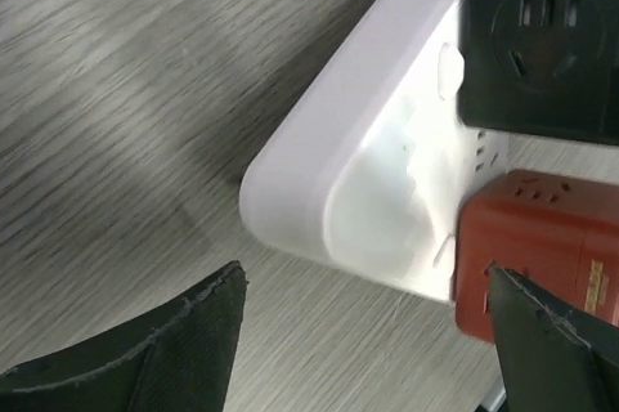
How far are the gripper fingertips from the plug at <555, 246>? ~2.4 in
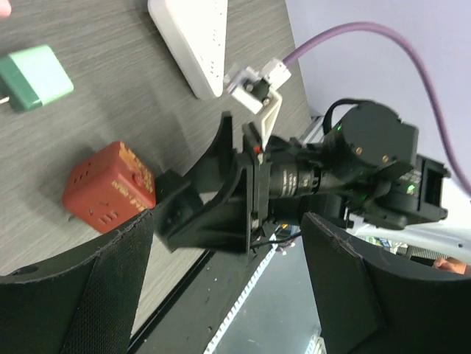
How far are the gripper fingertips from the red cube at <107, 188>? ~5.3 in
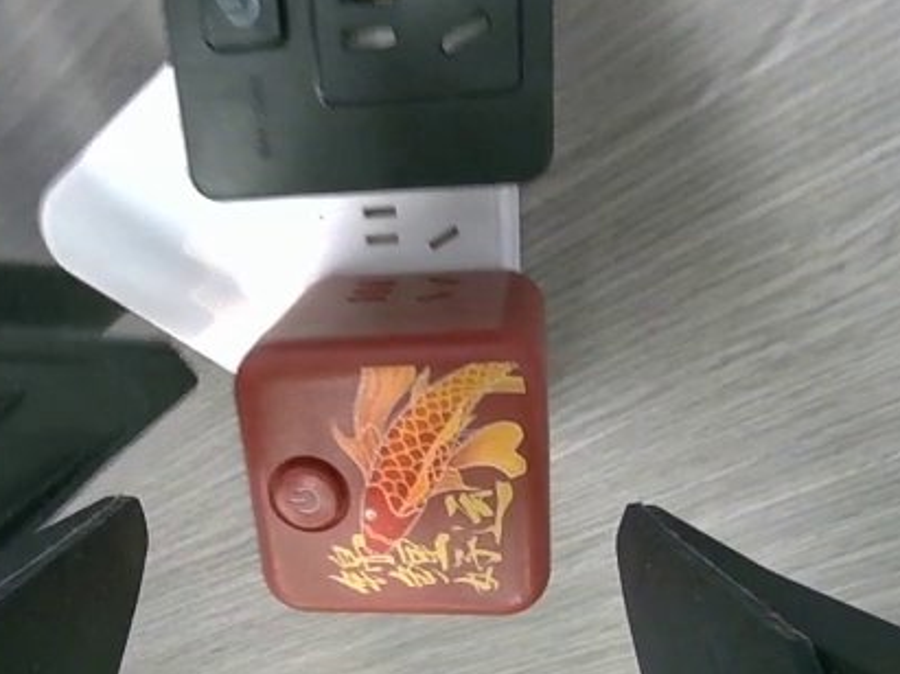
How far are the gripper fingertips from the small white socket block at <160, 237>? ~4.1 in
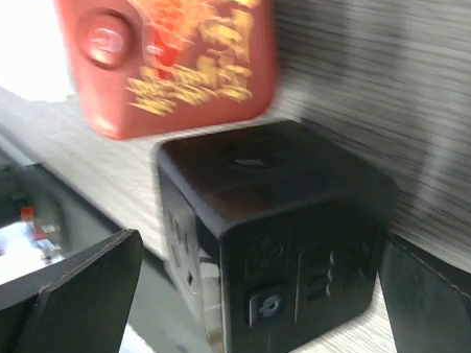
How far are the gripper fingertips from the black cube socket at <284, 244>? ~1.7 in
